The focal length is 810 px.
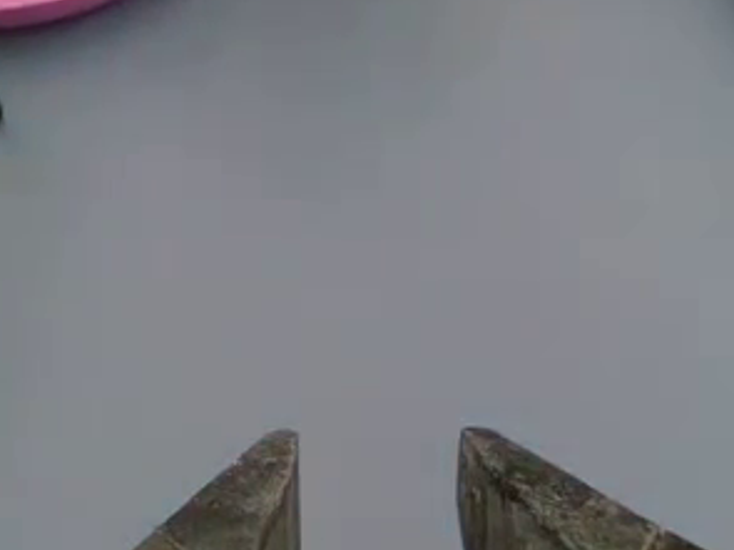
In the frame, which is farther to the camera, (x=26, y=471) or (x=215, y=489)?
(x=26, y=471)

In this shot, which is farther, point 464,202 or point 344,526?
point 464,202

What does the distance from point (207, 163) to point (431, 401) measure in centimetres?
14.0

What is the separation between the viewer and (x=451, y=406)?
0.950 ft

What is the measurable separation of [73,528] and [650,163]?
27.7 cm

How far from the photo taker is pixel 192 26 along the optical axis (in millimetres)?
387

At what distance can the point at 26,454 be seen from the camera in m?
0.265

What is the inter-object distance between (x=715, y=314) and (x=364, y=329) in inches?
5.38

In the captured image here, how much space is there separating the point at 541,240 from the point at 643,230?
1.72 inches

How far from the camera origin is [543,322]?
31.3cm

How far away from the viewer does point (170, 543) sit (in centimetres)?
7.0

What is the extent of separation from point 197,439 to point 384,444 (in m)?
0.065

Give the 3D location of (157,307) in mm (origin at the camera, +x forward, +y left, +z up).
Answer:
(301, 80, -12)

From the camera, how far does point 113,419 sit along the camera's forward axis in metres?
0.275

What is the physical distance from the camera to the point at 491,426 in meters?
0.287

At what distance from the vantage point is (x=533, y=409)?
29.2cm

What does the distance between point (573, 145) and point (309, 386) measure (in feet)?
0.541

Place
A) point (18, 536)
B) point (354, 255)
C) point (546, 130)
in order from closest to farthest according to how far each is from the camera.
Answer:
point (18, 536)
point (354, 255)
point (546, 130)

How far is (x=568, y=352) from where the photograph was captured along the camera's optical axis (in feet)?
1.003

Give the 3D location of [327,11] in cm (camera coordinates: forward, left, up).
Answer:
(40.1, 2.0, 12.7)

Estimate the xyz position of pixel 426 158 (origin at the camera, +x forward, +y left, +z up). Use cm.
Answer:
(35.4, -2.5, 5.0)

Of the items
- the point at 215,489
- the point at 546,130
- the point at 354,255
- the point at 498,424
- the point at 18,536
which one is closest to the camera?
the point at 215,489

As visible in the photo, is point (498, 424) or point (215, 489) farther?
point (498, 424)
